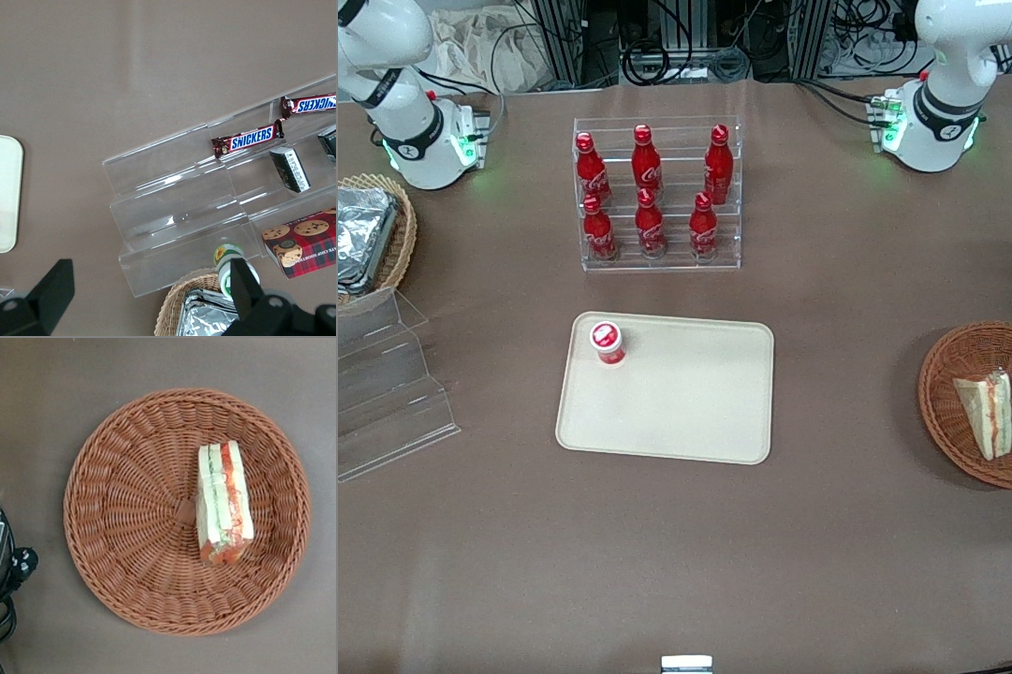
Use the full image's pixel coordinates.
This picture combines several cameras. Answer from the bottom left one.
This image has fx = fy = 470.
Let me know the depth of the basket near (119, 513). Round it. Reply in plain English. The distance between the lens and the basket near (119, 513) is 59 centimetres.
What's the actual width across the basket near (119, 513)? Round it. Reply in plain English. Width-wise, the basket near (119, 513) comes in at 29 centimetres.
